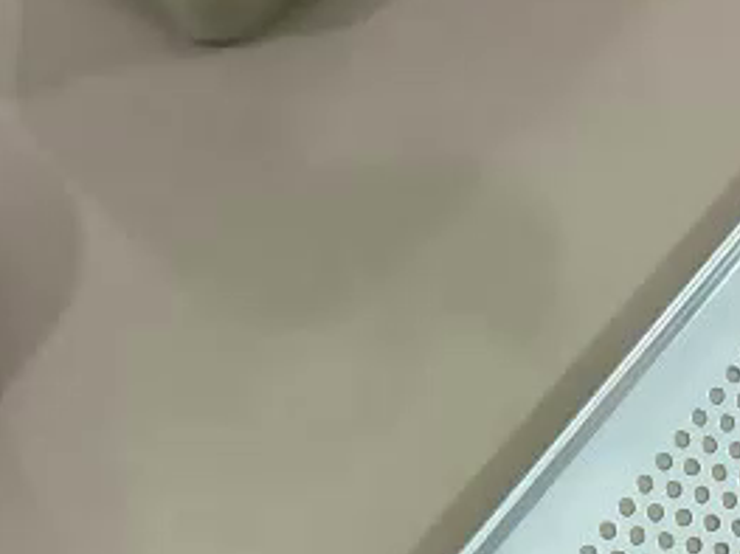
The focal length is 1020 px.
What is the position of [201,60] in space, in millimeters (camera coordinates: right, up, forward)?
(-50, 63, 291)

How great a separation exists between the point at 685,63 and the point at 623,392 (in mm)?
104

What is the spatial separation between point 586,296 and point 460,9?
94mm

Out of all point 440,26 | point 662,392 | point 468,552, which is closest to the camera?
point 468,552

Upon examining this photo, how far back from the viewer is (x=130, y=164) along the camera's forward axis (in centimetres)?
28.2

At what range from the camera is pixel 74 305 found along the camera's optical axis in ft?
0.89

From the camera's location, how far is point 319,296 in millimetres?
273

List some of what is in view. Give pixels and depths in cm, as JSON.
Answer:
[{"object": "tray", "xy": [606, 541], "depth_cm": 25.4}]

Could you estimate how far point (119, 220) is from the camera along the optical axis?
27.7 cm

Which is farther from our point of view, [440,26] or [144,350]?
[440,26]

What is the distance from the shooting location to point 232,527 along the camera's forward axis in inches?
10.09

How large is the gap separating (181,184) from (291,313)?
48mm

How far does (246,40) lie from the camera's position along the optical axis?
29.2 cm

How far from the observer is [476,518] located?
257 mm

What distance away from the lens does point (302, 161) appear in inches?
11.13

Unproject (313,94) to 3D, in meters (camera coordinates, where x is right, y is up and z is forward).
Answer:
(-0.017, 0.052, 0.288)

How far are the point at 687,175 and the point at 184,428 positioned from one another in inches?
6.19

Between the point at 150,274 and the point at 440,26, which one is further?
the point at 440,26
